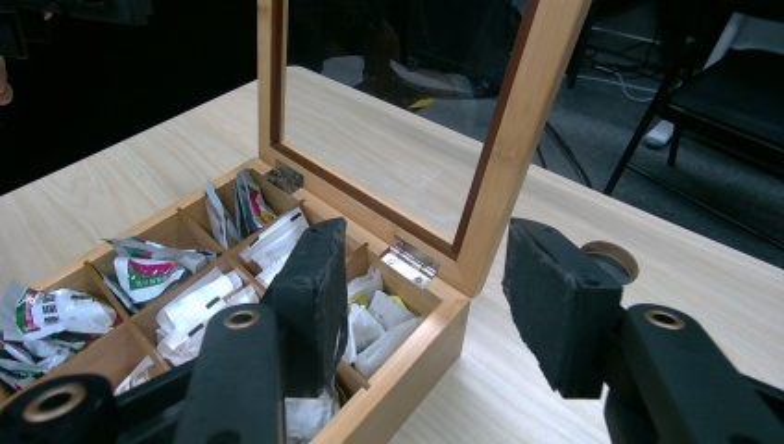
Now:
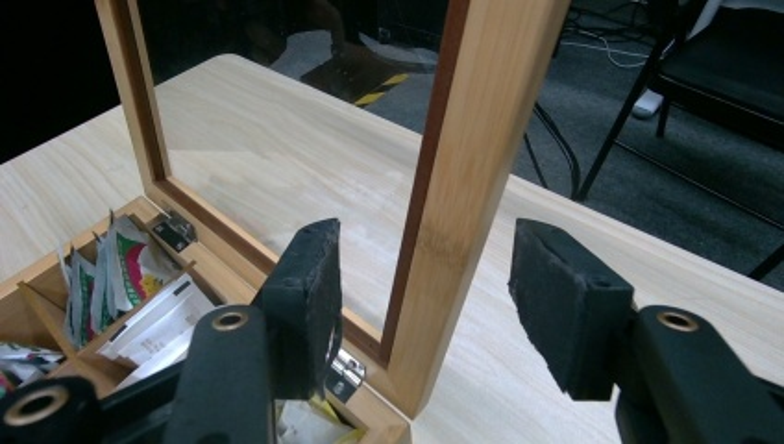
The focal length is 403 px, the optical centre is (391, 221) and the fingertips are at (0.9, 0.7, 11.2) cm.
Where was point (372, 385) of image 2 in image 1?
[442, 278]
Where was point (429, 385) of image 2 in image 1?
[486, 270]
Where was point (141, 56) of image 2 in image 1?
[283, 49]
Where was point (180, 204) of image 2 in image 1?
[292, 160]
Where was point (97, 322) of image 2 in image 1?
[236, 235]
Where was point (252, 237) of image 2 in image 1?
[353, 182]
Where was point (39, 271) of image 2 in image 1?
[190, 201]
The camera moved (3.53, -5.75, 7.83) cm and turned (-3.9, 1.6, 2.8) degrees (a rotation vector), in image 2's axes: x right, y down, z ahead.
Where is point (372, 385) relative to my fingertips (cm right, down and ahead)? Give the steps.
In image 1: (442, 278)
Lens distortion: small
Corrected for the turn = (442, 278) rotated by (3.9, -1.6, -2.8) degrees = (432, 248)
Parallax in y = 248 - 385 = -137 px
Pixels from centre = 248 - 221 = 27 px
Depth = (focal length · move down - pixels from centre · move ahead) / parallax = (403 · (-5.75) - 27 · 7.83) / (-137) = (-2317.25 - 211.41) / (-137) = -2528.66 / (-137) = 18.5 cm
Right of the camera = (x - centre x) · depth / focal length = (372 - 391) · 18.5 / 403 = -0.9 cm
Down from the camera = (y - centre y) · depth / focal length = (385 - 221) · 18.5 / 403 = 7.5 cm
Offset = (right, down, depth) - fingertips = (-0.9, 7.5, 18.5) - (0.9, 0.7, 11.2) = (-1.8, 6.8, 7.3) cm
Between the fingers? no
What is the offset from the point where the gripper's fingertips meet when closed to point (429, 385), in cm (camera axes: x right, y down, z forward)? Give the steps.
In image 1: (486, 270)
Lens distortion: small
Corrected for the turn = (486, 270) rotated by (3.9, -1.6, -2.8) degrees = (475, 238)
Parallax in y = 238 - 385 = -147 px
Pixels from centre = 238 - 221 = 17 px
Depth = (focal length · move down - pixels from centre · move ahead) / parallax = (403 · (-5.75) - 17 · 7.83) / (-147) = (-2317.25 - 133.11) / (-147) = -2450.36 / (-147) = 16.7 cm
Right of the camera = (x - centre x) · depth / focal length = (429 - 391) · 16.7 / 403 = 1.6 cm
Down from the camera = (y - centre y) · depth / focal length = (385 - 221) · 16.7 / 403 = 6.8 cm
Offset = (right, down, depth) - fingertips = (1.6, 6.8, 16.7) - (0.9, 0.7, 11.2) = (0.7, 6.1, 5.5) cm
Between the fingers? no
